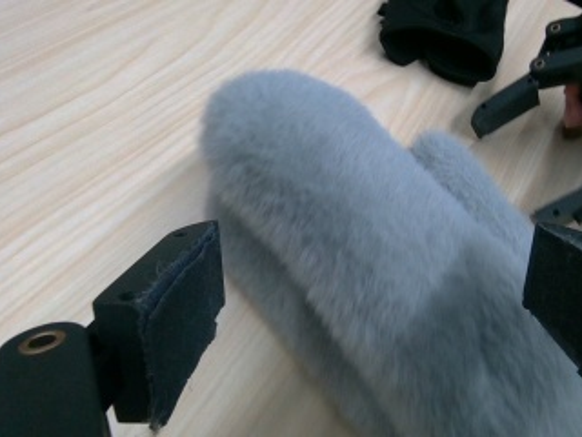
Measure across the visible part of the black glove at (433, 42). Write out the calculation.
Physical size ≈ 8.6 cm
Edge pixels: (382, 42), (502, 42)
Size in pixels = 502 - 382 = 120 px
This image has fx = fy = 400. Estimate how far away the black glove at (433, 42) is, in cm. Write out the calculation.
Depth = focal length × physical size / size in pixels = 400 × 8.6 / 120 = 28.7 cm
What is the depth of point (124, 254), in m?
0.173
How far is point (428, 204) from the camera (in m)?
0.140
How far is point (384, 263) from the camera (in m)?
0.132
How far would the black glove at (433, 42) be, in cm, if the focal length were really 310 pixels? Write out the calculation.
Depth = focal length × physical size / size in pixels = 310 × 8.6 / 120 = 22.2 cm
